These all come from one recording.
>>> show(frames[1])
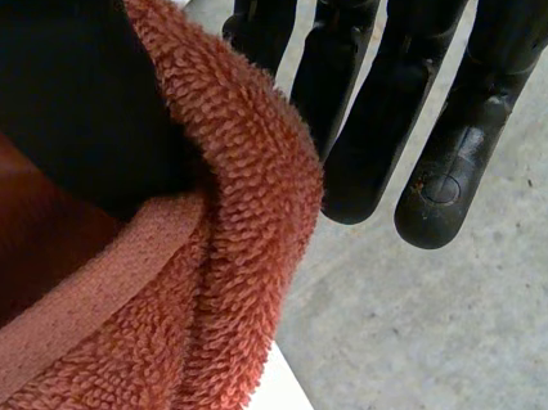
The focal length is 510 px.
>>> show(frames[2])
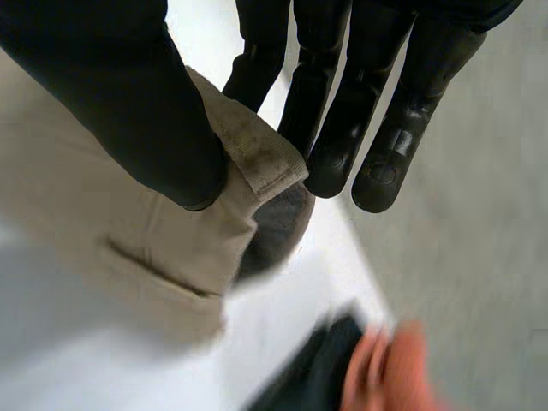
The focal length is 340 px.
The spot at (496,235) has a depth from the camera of 56cm.
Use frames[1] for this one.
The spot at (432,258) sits 69cm from the camera.
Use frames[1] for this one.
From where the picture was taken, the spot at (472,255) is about 67cm away.
